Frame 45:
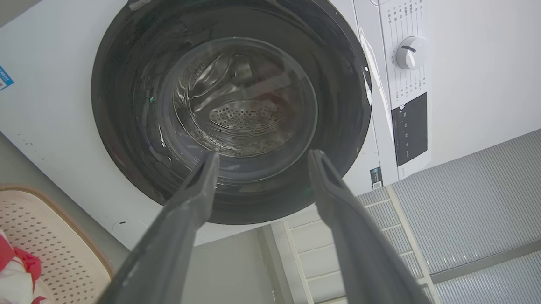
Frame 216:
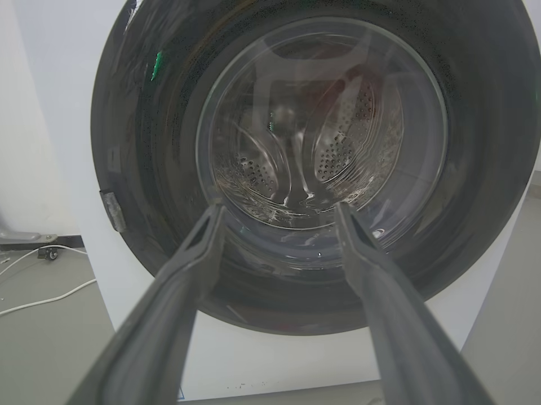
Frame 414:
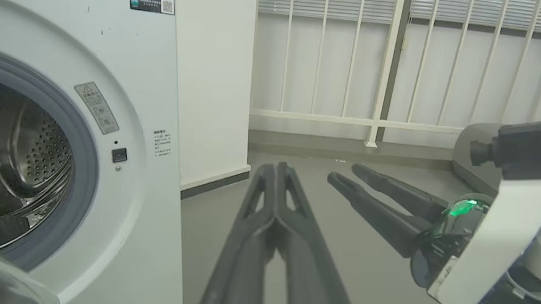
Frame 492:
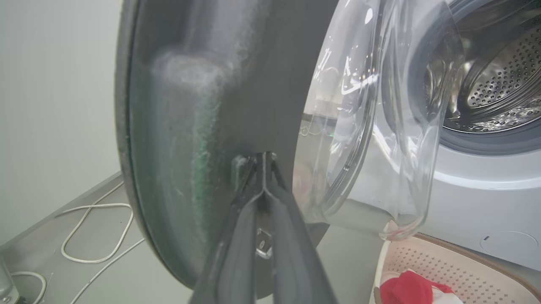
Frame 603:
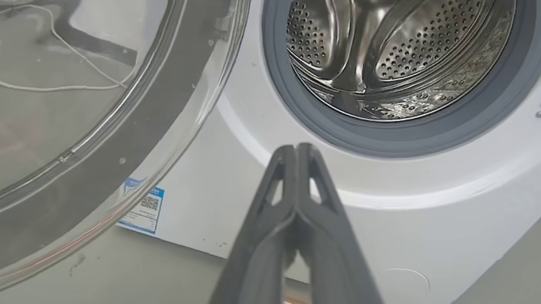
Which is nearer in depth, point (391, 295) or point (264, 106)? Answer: Point (264, 106) is nearer the lens.
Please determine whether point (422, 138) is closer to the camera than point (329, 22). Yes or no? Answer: yes
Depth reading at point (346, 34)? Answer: Point (346, 34) sits about 0.824m away.
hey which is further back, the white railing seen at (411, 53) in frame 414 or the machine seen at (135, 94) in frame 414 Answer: That would be the white railing.
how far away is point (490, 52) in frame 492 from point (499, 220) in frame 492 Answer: Roughly 0.499m in a straight line.
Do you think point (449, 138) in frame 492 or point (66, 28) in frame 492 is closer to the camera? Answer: Point (449, 138) in frame 492 is nearer the lens.
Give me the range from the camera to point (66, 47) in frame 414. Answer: It's roughly 0.406m from the lens.
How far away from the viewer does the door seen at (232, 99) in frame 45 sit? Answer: The depth is 0.485m.
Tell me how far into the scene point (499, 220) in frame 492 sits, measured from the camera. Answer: I'd say 0.489m.
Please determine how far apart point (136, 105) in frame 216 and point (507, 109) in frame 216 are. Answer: The distance is about 0.396m.
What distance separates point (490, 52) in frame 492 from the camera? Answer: It's about 0.604m away.
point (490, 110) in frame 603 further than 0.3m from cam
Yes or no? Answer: yes
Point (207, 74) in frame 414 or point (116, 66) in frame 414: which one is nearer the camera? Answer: I'd say point (116, 66) in frame 414.
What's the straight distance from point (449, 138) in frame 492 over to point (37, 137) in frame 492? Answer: I'd say 1.185m.
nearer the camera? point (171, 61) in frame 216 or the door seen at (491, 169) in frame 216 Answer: It looks like point (171, 61) in frame 216 is nearer.
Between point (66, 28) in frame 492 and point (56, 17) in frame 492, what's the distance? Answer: I'd say 0.034m.
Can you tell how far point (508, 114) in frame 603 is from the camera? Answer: 0.469m or so.
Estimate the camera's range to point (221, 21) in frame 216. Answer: The camera is 0.257m from point (221, 21) in frame 216.
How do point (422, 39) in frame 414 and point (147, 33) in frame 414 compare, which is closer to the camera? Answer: Looks like point (147, 33) in frame 414.
